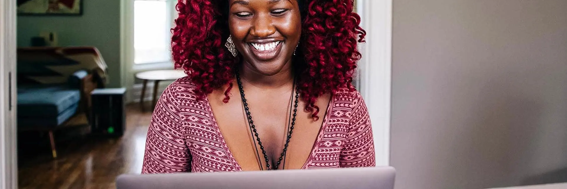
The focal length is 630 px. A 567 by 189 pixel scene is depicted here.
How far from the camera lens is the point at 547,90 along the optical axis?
2936 millimetres

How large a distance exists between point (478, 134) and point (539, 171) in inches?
15.2

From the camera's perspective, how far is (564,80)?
9.69 feet

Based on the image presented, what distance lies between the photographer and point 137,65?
7.78 meters

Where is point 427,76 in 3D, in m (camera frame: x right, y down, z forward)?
(0.64, -0.08, 2.78)

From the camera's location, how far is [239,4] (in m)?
1.12

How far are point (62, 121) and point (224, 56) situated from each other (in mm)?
3856

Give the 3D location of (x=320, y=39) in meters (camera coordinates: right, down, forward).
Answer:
(0.07, -0.11, 1.21)

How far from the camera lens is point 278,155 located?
1.24 meters

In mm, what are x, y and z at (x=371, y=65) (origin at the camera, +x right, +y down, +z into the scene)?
(375, -124, 2692)

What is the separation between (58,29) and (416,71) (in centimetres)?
532

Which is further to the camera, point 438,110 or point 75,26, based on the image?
point 75,26

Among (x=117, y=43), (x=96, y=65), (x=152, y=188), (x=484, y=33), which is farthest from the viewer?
(x=117, y=43)

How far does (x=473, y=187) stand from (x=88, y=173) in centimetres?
250

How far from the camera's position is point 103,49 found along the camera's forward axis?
7245 millimetres

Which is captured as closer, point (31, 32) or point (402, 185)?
point (402, 185)

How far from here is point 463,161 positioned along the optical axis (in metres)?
2.90

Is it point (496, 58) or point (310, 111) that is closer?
point (310, 111)

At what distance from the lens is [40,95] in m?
4.78

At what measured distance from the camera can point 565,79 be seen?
2956 millimetres

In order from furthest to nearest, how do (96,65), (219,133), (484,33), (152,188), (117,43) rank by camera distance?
(117,43)
(96,65)
(484,33)
(219,133)
(152,188)

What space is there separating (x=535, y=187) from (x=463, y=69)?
703 millimetres

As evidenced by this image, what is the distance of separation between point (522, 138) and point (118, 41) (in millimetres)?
5325
